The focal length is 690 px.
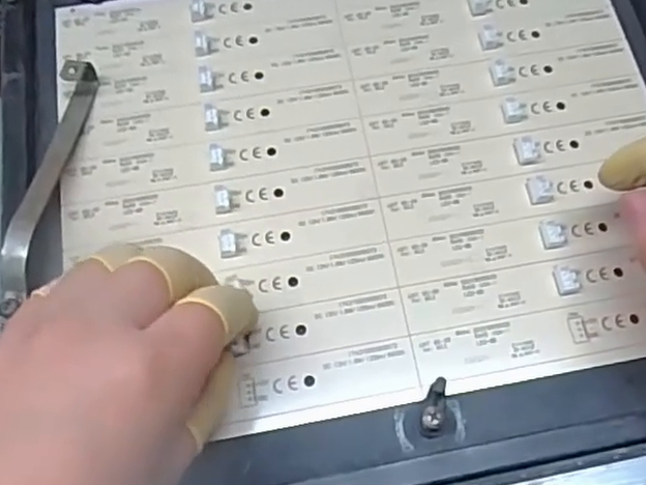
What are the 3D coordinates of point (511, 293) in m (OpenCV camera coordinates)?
(0.076, 0.021, 0.273)

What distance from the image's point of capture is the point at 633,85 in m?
0.306

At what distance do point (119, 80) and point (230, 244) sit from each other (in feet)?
0.320

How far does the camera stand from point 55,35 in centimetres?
32.6

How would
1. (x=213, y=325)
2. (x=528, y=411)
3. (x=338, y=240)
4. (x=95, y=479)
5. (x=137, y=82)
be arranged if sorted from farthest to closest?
(x=137, y=82)
(x=338, y=240)
(x=528, y=411)
(x=213, y=325)
(x=95, y=479)

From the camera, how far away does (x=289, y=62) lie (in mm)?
316

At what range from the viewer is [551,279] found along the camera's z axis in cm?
27.4

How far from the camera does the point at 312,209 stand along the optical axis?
290 mm

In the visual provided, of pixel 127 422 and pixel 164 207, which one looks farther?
pixel 164 207

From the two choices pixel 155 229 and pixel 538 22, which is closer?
pixel 155 229

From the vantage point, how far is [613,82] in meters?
0.308

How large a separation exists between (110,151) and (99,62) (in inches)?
1.83

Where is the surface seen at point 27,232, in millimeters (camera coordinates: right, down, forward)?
(-112, -4, 268)

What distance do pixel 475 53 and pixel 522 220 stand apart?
0.085 meters

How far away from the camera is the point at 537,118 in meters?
0.301

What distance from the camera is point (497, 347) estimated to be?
0.265 metres

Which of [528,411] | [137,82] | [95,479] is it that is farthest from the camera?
[137,82]

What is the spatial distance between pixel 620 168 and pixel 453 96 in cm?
9.3

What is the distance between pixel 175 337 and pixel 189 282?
3.0 centimetres

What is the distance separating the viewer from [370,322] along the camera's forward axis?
0.888 ft

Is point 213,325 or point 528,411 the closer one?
point 213,325

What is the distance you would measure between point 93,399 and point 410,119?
0.183m

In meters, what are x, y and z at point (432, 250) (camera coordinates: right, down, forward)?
(0.045, 0.003, 0.281)
